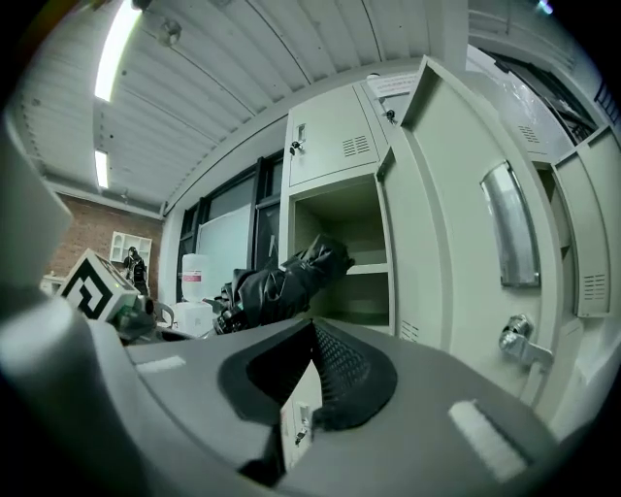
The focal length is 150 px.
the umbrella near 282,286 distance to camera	167 millimetres.
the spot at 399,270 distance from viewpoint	253 millimetres.
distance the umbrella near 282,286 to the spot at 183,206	4087 millimetres.
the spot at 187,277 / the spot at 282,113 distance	1878 millimetres.
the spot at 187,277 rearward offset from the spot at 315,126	694 millimetres.
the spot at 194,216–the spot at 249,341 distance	3916 millimetres.
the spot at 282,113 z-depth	1198 millimetres.
